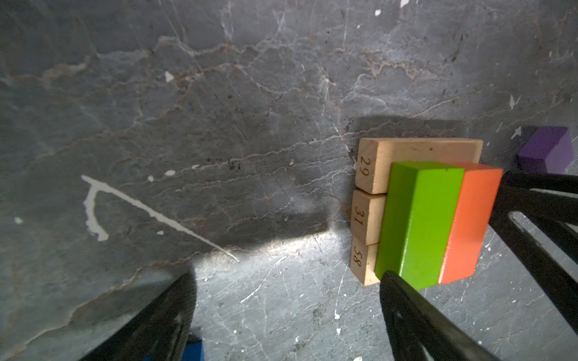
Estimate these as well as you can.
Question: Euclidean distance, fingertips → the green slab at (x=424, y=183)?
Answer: Approximately 7.6cm.

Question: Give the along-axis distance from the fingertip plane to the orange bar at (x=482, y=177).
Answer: Roughly 2.5cm.

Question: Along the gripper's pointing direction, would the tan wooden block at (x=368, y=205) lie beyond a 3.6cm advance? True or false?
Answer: false

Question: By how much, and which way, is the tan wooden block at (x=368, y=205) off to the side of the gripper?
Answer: It comes to 4.1cm to the right.

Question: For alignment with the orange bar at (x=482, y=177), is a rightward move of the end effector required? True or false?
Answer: true

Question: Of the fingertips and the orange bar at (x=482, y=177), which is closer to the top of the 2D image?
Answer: The orange bar at (x=482, y=177) is nearer the top of the 2D image than the fingertips.

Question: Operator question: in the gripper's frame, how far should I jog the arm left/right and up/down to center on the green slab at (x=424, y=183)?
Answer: Shift 6.0cm to the right and 4.3cm up.

